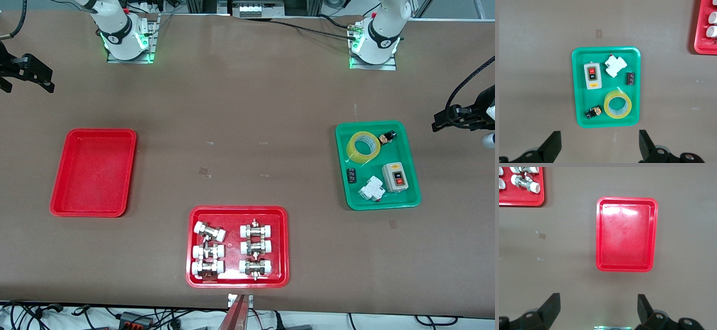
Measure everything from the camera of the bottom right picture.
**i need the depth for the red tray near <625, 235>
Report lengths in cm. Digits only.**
61.4

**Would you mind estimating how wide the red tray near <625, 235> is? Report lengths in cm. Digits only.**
26.3

